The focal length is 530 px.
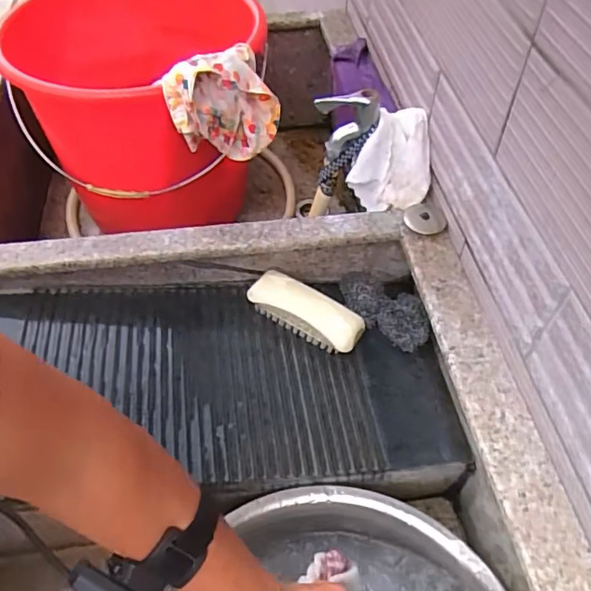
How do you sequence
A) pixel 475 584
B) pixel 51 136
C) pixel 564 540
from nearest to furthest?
pixel 564 540 → pixel 475 584 → pixel 51 136

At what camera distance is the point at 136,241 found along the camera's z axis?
0.58 meters

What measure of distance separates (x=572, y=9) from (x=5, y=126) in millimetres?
770

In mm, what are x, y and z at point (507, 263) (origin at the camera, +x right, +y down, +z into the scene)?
(185, -27, 469)

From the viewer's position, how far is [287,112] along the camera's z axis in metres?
1.04

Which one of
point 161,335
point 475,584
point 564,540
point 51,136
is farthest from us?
point 51,136

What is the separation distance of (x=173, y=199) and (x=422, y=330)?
39.7cm

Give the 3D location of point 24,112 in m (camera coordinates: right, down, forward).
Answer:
(-0.341, -0.230, 0.666)

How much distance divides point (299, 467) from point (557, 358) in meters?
0.25

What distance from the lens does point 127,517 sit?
337 millimetres

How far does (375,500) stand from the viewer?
0.52m

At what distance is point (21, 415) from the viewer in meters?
0.29

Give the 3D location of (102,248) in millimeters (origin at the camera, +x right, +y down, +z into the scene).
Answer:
(-209, -50, 572)

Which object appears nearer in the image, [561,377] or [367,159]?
[561,377]

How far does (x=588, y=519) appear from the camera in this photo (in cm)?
39.4

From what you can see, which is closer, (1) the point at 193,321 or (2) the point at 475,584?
(2) the point at 475,584

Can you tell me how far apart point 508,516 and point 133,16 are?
2.795ft

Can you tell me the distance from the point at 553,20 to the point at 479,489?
42.4 cm

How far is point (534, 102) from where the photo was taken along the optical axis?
410 mm

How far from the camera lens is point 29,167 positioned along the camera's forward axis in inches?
33.34

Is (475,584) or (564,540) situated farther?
(475,584)

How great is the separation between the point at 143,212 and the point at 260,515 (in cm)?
44.4

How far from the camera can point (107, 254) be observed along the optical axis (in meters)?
0.57
